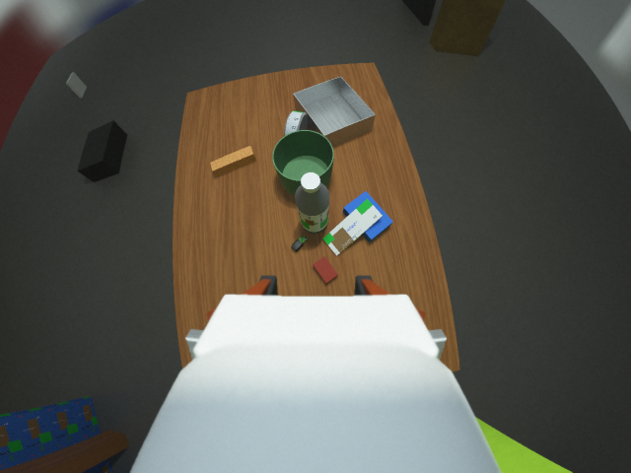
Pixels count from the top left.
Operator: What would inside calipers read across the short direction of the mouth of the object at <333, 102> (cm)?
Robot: 14.0
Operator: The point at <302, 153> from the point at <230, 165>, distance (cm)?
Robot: 17.8
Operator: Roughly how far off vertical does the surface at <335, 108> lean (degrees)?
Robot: 90
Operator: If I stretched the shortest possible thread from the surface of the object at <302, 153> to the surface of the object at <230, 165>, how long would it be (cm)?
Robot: 7.2
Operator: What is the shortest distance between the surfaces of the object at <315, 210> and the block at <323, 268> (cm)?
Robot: 5.6
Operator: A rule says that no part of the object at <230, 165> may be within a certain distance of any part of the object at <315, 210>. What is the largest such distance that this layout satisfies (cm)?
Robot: 18.7
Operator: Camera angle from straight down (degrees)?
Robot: 16
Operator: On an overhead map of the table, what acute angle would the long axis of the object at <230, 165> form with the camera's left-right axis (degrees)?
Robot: 22
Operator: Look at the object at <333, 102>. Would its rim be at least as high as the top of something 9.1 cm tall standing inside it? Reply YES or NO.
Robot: NO
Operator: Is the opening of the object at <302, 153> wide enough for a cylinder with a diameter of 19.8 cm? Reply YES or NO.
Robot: NO
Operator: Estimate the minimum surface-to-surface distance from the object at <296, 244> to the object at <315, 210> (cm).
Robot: 1.2
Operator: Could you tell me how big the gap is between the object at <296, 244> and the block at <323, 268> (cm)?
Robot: 4.6
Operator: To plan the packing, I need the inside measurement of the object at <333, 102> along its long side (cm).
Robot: 16.1
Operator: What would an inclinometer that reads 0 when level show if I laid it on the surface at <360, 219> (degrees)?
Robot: 22
